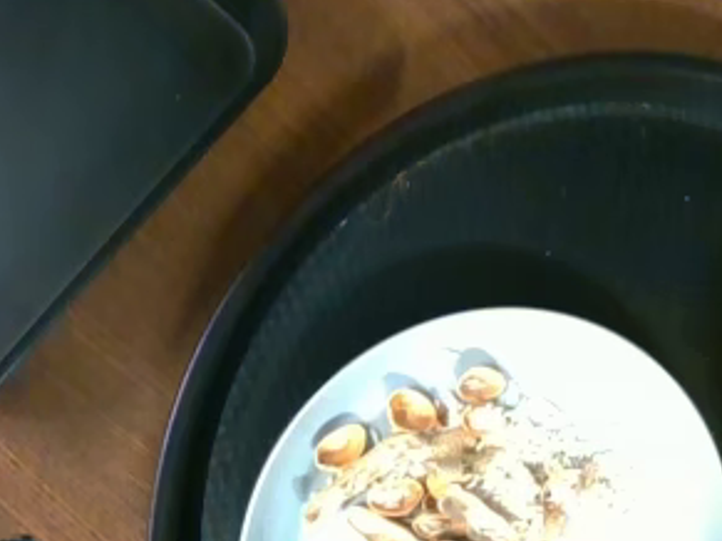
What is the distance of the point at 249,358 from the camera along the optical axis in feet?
0.96

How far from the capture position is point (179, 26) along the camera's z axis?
28.5 cm

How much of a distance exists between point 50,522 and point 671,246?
251 mm

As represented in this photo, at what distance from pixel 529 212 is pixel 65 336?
171 millimetres

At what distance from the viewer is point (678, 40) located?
0.31 meters

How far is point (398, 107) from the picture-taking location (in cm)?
29.9

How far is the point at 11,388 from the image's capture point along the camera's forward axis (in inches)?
11.20

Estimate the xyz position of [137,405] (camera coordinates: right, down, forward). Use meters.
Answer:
(-0.077, 0.047, 0.290)

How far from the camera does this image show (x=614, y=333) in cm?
31.0

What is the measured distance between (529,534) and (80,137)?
0.697ft

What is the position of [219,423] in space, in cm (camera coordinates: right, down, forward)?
(-4.9, 5.4, 29.0)

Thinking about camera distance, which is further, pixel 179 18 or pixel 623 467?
pixel 623 467

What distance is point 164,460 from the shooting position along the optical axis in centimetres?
27.9

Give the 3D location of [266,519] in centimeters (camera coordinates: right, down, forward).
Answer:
(-3.3, 8.9, 28.9)

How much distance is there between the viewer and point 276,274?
286mm

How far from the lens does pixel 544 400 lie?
301 mm

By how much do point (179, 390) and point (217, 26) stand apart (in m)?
0.13

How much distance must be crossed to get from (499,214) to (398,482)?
0.349ft

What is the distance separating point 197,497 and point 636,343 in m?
0.18
